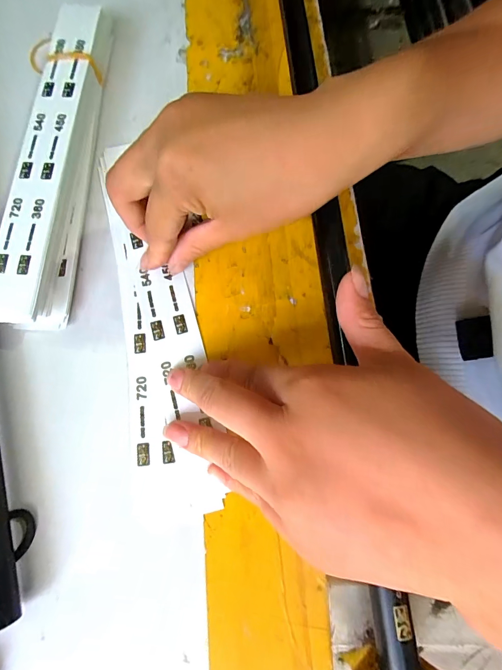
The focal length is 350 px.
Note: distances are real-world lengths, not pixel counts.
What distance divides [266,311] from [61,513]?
0.545 feet

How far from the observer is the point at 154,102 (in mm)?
265

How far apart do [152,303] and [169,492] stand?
0.11 m

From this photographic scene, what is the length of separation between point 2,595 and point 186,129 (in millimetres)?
236

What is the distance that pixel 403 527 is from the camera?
4.45 inches

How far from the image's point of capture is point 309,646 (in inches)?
7.01

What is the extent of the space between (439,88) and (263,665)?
294 millimetres

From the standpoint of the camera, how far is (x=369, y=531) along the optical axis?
117 mm

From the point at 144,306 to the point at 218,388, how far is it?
0.293 ft

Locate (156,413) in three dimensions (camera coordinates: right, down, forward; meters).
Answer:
(-0.056, 0.046, 0.202)

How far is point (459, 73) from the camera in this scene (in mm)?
172

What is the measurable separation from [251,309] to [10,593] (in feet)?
0.64

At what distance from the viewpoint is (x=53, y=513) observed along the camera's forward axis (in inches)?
7.50

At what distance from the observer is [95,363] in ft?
0.69

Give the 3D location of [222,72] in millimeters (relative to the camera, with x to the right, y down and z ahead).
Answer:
(-23, -203, 265)

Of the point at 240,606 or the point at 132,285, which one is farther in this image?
the point at 132,285

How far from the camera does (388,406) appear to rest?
4.99 inches

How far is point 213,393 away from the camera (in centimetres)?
15.9

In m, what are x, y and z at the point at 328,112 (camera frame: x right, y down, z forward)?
(0.035, -0.102, 0.159)

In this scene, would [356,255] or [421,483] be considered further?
[356,255]

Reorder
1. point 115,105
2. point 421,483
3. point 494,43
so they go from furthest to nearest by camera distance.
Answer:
point 115,105 → point 494,43 → point 421,483

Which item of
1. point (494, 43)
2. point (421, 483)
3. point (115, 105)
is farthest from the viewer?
point (115, 105)

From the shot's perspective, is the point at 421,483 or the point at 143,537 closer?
the point at 421,483
